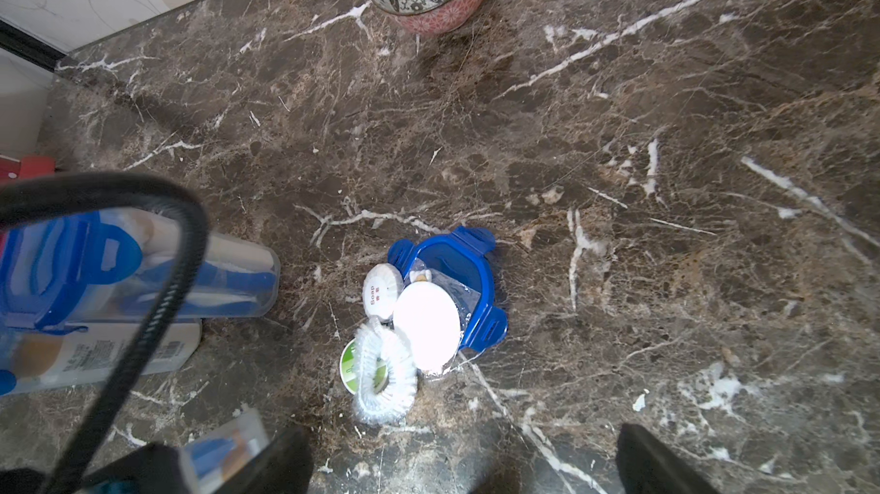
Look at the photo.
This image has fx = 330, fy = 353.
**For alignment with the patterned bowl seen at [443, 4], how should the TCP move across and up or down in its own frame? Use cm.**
left by 1.8 and up by 14.0

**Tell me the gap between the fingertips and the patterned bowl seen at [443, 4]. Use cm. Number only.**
27.9

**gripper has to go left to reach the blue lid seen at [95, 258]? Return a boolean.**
True

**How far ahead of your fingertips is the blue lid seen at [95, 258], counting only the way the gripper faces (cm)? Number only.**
10.2

